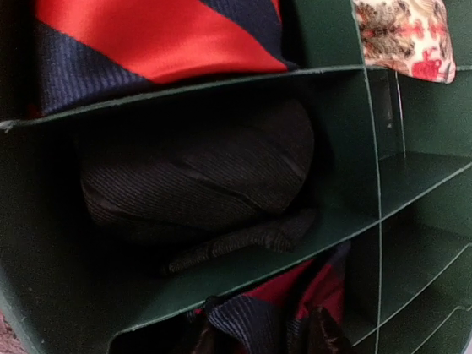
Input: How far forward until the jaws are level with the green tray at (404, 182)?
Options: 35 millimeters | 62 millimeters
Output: 62 millimeters
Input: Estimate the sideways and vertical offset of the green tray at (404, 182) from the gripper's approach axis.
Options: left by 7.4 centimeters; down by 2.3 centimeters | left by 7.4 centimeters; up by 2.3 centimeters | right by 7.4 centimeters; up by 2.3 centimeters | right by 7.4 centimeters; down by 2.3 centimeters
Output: right by 7.4 centimeters; up by 2.3 centimeters
